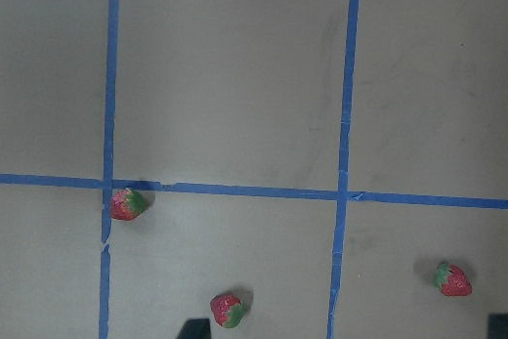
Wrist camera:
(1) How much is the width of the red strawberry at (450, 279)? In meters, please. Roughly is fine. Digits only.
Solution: 0.03
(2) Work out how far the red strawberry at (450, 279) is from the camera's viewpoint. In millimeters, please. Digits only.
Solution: 457
